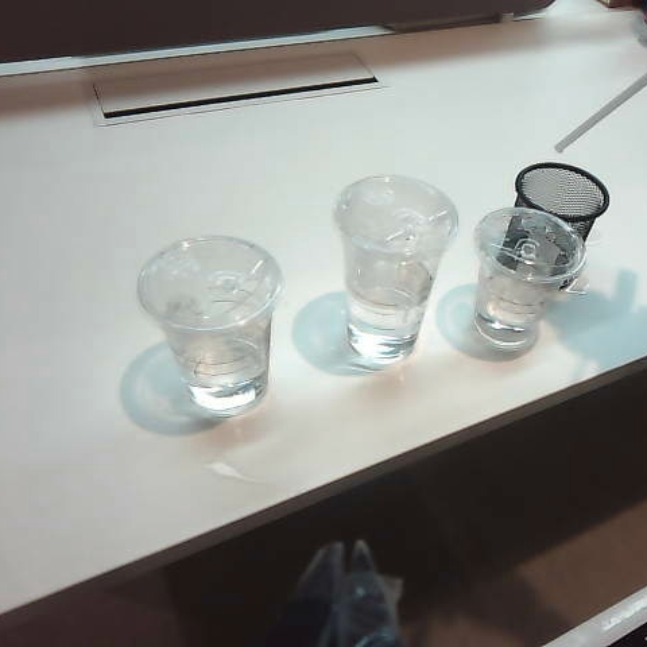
[request] How far forward is the cup at x=210, y=289, measured from the fingertips along where the gripper points (mm)? Use a full sentence.
[reply] To be level with the cup at x=210, y=289, the gripper must still advance 319 mm.
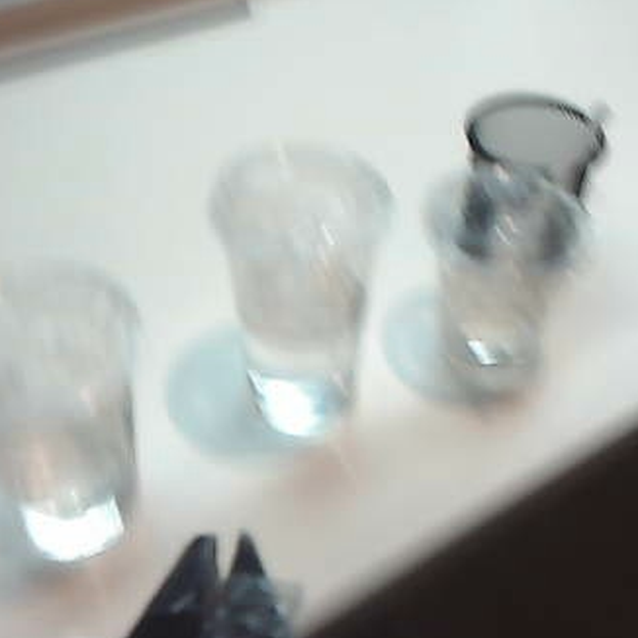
[request] How far forward is the cup at x=30, y=349, measured from the fingertips along where the gripper points (mm)? Use a full sentence.
[reply] To be level with the cup at x=30, y=349, the gripper must still advance 263 mm.
